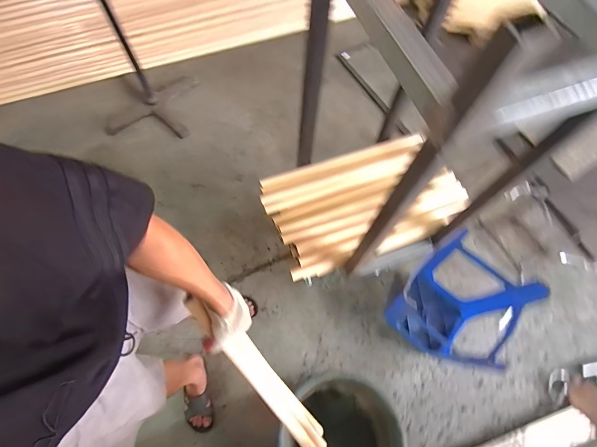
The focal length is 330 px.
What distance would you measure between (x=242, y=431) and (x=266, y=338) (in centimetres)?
33.3

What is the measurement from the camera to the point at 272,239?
59.25 inches

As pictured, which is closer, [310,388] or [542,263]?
[310,388]

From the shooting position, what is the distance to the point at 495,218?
1531 mm

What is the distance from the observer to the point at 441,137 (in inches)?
16.22

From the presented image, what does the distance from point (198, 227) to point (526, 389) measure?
1.512m

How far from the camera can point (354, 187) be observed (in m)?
1.070

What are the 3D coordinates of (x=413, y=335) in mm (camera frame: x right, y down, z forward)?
(459, 448, 1320)

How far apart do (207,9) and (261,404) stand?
2169 mm

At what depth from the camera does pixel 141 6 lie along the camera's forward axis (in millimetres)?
1937

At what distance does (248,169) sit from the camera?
1.638 metres

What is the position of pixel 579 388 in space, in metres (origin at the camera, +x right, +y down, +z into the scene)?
(1.116, 0.656, 1.316)

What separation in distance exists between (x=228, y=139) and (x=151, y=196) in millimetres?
1491

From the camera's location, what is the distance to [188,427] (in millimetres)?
1218

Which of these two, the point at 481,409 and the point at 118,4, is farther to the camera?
the point at 118,4

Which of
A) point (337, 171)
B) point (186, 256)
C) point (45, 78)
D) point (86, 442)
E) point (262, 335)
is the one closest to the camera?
point (186, 256)

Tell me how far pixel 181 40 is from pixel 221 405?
6.364ft

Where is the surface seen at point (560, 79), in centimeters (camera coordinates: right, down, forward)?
(33.6, -18.4, 42.5)

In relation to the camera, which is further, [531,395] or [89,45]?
[89,45]

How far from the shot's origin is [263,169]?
1634 millimetres

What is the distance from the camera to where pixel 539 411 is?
123.6 centimetres

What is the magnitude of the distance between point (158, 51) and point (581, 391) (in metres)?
2.623

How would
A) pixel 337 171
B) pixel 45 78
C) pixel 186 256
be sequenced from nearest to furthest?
pixel 186 256 < pixel 337 171 < pixel 45 78
